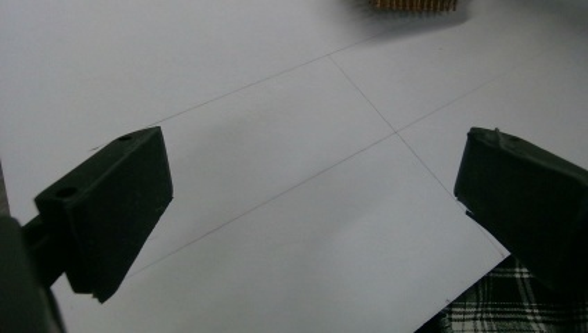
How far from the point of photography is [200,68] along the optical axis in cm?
24.6

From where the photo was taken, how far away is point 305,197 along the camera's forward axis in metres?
0.20

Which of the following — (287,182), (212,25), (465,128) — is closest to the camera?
(287,182)

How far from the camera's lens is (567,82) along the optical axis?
0.27 meters

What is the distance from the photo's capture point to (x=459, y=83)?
0.26 metres

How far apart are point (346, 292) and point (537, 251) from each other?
11.9 cm

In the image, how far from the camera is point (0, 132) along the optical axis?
0.675 feet

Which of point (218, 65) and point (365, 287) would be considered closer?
point (365, 287)

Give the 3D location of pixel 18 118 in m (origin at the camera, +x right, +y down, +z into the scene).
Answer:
(-0.195, -0.034, 0.212)

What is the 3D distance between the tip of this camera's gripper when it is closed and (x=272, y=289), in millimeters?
100

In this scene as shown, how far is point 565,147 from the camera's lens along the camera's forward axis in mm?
232

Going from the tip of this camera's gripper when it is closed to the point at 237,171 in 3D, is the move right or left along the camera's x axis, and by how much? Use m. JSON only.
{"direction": "left", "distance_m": 0.043}

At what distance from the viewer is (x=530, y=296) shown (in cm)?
17.9

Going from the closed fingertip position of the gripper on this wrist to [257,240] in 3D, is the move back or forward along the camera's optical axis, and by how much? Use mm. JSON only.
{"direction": "forward", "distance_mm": 76}

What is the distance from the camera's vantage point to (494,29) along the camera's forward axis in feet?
0.96

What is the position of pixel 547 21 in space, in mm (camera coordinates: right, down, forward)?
(256, -147, 303)

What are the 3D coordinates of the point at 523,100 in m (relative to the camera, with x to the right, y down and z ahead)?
(0.194, -0.056, 0.252)

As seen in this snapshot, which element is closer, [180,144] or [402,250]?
[402,250]

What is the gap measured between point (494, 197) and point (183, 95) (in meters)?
0.22

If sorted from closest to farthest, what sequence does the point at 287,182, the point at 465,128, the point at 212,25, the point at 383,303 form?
1. the point at 383,303
2. the point at 287,182
3. the point at 465,128
4. the point at 212,25

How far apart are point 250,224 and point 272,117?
8.4 centimetres

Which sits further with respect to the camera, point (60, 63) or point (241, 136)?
point (60, 63)

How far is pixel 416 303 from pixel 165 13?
1.007ft

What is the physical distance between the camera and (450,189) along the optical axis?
20.9 centimetres

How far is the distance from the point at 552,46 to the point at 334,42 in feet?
0.69

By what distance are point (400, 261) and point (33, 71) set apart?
11.91 inches

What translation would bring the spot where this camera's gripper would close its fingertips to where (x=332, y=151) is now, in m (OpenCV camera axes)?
(0.023, -0.006, 0.110)
